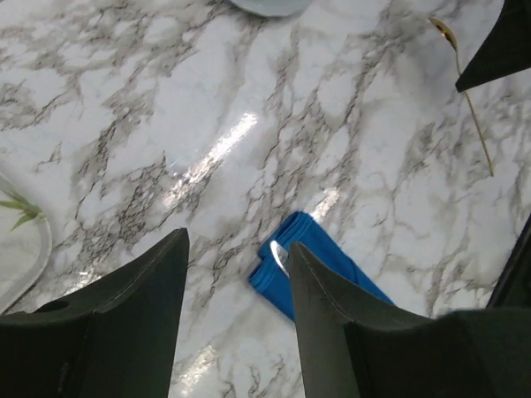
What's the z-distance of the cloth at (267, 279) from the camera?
33.4 cm.

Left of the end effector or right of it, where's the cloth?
Right.

